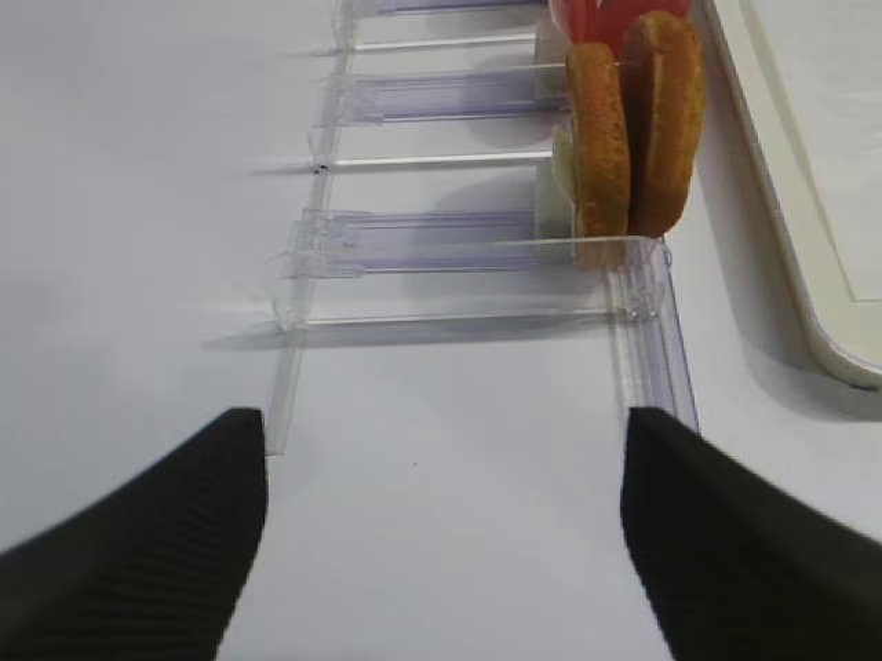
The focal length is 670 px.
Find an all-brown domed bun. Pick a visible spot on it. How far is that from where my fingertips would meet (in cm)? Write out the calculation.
Where the fingertips would meet: pixel (448, 454), depth ≈ 12.1 cm
All-brown domed bun: pixel (663, 61), depth ≈ 25.6 cm
Forward = object depth - fingertip depth = 25.6 - 12.1 = 13.5 cm
Right of the fingertips ≈ 8.2 cm
Down from the fingertips ≈ -11.8 cm
Straight-line distance = √(forward² + right² + down²) = √(13.5² + 8.2² + (-11.8)²) = 19.7 cm
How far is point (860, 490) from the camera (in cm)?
26.6
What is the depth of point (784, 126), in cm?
37.6
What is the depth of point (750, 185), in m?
0.358
